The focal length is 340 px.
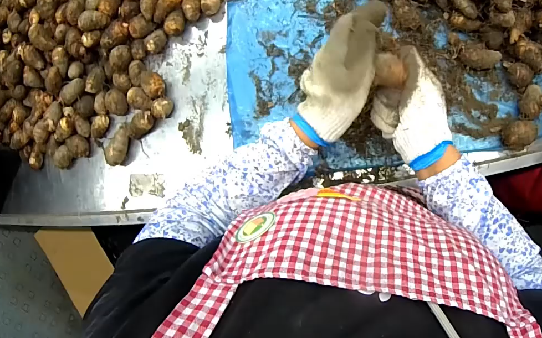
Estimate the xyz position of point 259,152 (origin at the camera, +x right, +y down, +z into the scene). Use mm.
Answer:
(-13, -18, 381)

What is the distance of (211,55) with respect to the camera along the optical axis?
0.563 m

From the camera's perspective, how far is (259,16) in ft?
1.786

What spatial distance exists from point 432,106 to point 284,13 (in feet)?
1.070

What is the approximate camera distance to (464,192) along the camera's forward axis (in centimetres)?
32.0

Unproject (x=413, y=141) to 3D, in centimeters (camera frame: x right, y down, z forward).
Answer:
(15.1, -2.8, 34.1)

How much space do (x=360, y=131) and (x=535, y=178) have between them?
1.408 feet

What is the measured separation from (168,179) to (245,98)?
191 mm

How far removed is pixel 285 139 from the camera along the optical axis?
369mm

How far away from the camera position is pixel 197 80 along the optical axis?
0.567 meters

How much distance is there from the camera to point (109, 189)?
0.598 meters

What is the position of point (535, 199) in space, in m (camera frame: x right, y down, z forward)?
(0.547, 0.085, 0.563)

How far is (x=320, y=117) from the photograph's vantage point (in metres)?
0.357

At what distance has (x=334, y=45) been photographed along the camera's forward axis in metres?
0.330

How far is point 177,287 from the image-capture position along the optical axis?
0.695ft
